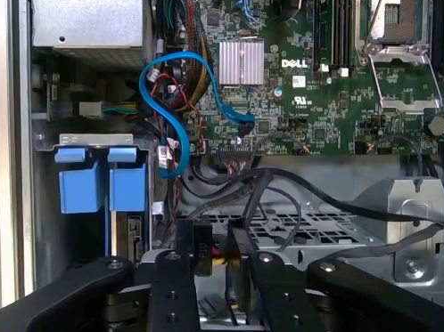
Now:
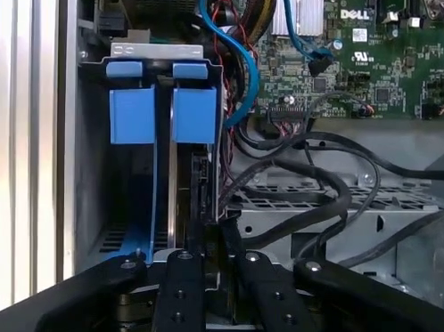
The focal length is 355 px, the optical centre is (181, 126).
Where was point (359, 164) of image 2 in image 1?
[302, 192]
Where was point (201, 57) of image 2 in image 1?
[131, 143]
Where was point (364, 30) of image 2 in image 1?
[302, 77]
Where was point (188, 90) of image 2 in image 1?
[122, 170]
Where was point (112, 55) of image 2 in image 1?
[61, 143]
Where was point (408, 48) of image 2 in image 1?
[342, 92]
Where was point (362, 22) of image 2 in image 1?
[301, 70]
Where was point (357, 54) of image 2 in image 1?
[296, 99]
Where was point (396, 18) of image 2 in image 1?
[327, 69]
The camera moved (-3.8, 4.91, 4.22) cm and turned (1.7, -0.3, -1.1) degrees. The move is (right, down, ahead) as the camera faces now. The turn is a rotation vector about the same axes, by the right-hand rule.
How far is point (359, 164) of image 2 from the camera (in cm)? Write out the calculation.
In image 1: (302, 192)
Lens distortion: small
Corrected for the turn = (302, 192) rotated by (-1.7, 0.3, 1.1) degrees = (303, 205)
Disparity in x = 303 − 359 = -56 px
Pixels from centre = 303 − 181 = 122 px
Depth = (focal length × move right − pixels from centre × move ahead) ÷ disparity = (355 × (-3.8) − 122 × 4.22) ÷ (-56) = (-1349 − 514.84) ÷ (-56) = -1863.84 ÷ (-56) = 33.3 cm
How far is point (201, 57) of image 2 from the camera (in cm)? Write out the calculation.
In image 1: (131, 143)
Lens distortion: small
Corrected for the turn = (131, 143) rotated by (-1.7, 0.3, 1.1) degrees = (132, 153)
Disparity in y = 153 − 57 = 96 px
Pixels from centre = 153 − 126 = 27 px
Depth = (focal length × move down − pixels from centre × move ahead) ÷ disparity = (355 × 4.91 − 27 × 4.22) ÷ 96 = (1743.05 − 113.94) ÷ 96 = 1629.11 ÷ 96 = 17.0 cm
